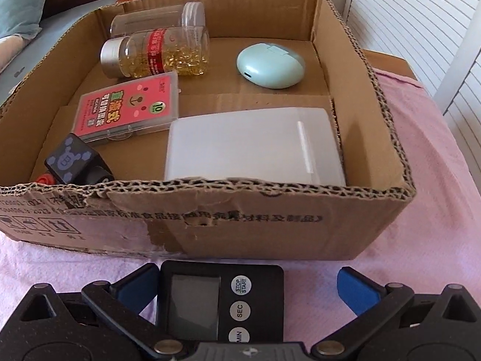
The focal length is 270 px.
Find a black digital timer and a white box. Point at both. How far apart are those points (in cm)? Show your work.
Black digital timer: pixel (223, 301), depth ≈ 11.8 cm
White box: pixel (256, 147), depth ≈ 12.8 cm
Offset in the image plane ≈ 7.2 cm
Depth offset = 12.8 − 11.8 = 1.0 cm
Total distance = √(offset in the image plane² + depth offset²) = √(7.2² + 1.0²) = 7.3 cm
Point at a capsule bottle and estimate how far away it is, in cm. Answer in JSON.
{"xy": [156, 55], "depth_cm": 18.7}
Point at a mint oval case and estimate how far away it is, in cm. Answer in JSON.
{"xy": [270, 66], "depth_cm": 19.7}
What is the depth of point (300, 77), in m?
0.20
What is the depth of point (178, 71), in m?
0.20
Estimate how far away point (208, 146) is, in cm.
12.9
